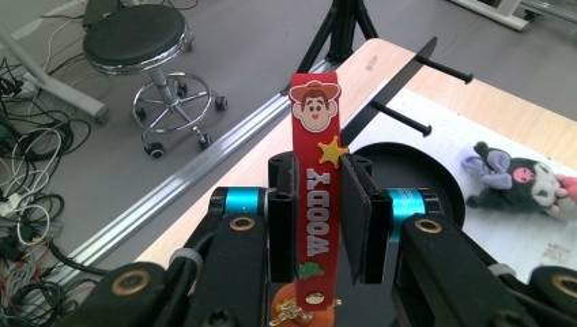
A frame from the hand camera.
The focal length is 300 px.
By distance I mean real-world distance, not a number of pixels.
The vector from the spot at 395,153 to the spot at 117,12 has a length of 40.0 in.
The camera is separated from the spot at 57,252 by 38.5 in.
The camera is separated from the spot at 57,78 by 57.0 in.
